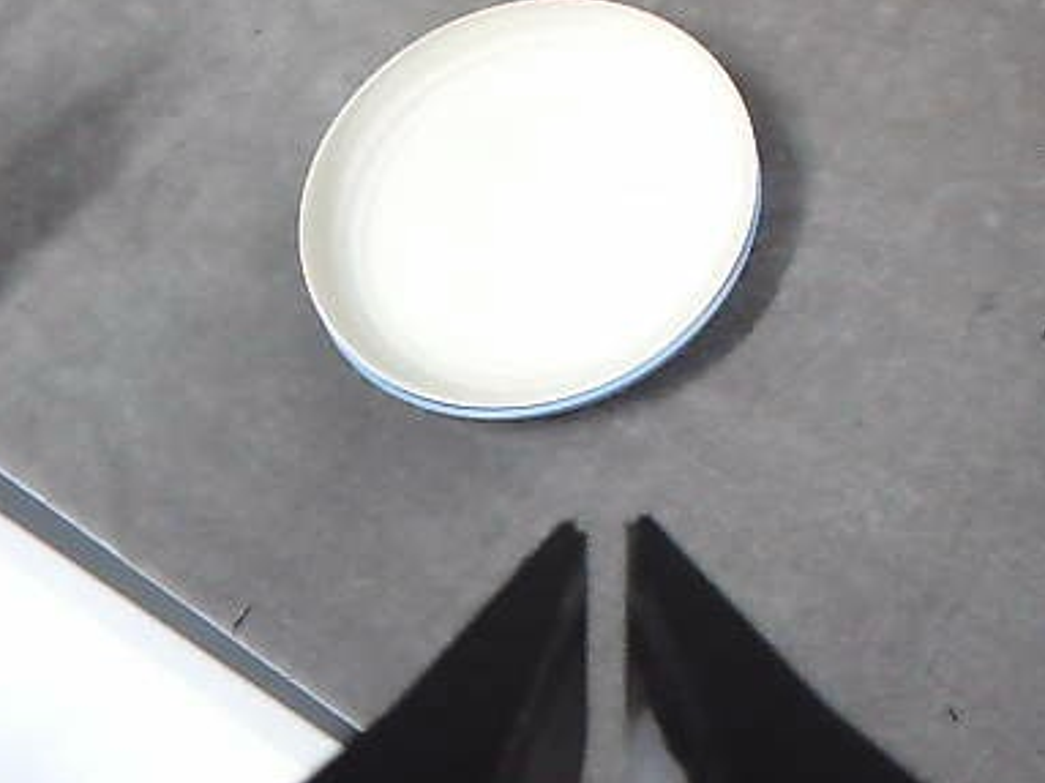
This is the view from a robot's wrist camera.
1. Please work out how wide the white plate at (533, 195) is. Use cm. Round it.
20 cm
